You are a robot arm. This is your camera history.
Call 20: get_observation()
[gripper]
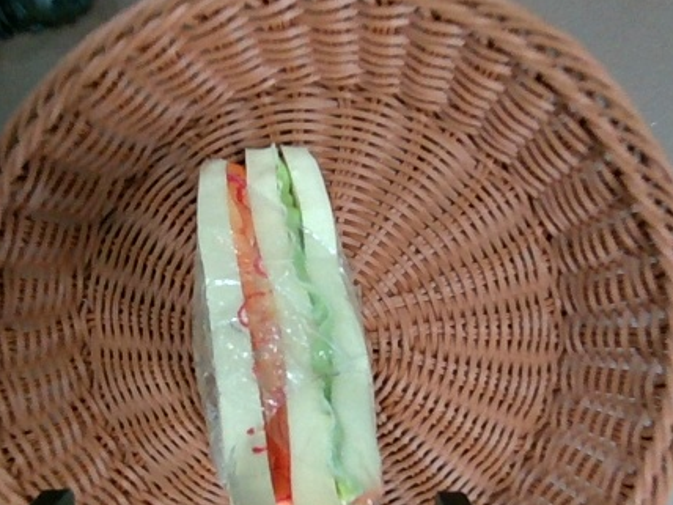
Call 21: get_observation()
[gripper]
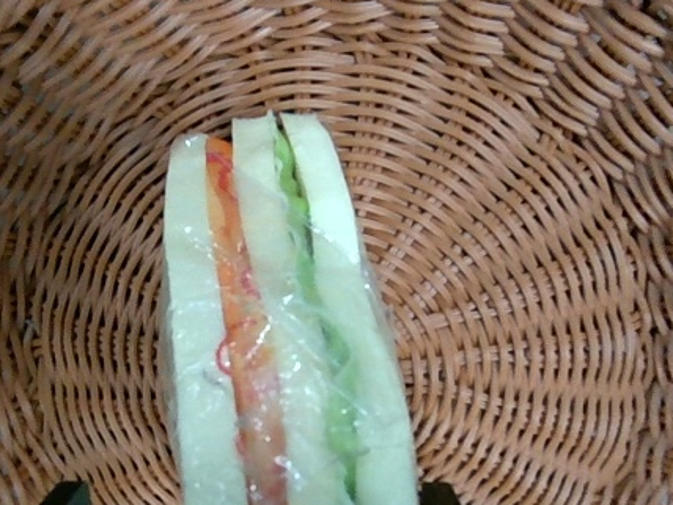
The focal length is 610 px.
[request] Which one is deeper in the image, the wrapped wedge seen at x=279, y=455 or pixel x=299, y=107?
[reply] pixel x=299, y=107
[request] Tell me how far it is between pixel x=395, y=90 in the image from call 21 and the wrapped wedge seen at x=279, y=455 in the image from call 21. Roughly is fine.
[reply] 129 millimeters
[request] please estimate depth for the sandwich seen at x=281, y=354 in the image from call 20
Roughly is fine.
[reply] 187 millimeters
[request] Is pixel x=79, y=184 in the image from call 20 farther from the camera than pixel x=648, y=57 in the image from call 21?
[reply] yes
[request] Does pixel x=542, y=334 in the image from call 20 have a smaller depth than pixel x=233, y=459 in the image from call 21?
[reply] no
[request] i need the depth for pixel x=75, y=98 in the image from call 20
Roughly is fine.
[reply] 232 millimeters
